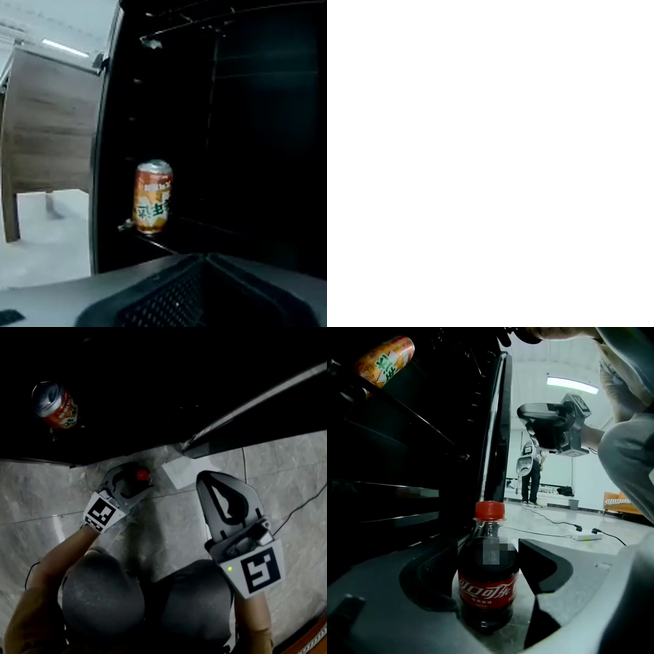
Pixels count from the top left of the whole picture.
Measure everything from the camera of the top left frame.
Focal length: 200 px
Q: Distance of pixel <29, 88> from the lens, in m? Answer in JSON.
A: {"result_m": 0.740}
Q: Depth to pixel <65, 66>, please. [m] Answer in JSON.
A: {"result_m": 0.824}
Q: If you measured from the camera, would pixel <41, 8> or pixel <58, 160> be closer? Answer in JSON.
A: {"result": "pixel <58, 160>"}
